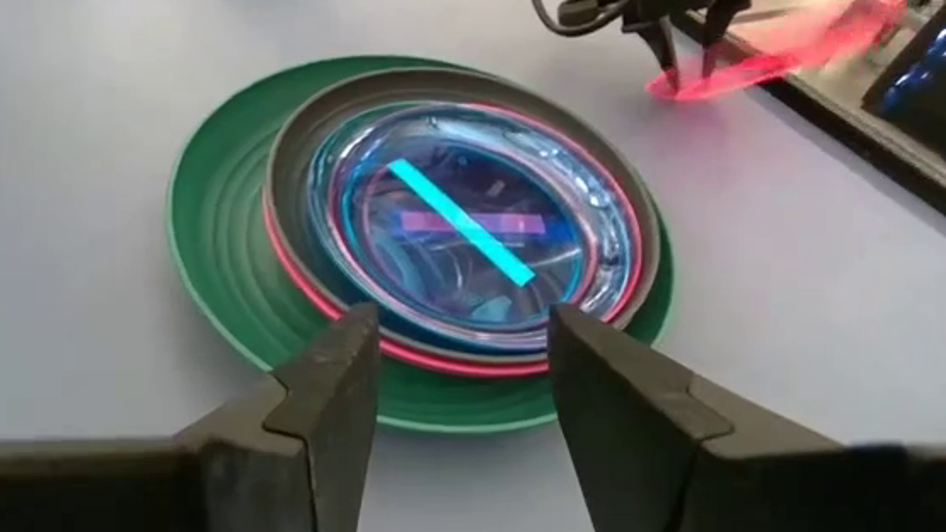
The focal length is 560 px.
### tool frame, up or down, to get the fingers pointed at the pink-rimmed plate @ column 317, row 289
down

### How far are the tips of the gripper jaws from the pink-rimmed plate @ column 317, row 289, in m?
0.134

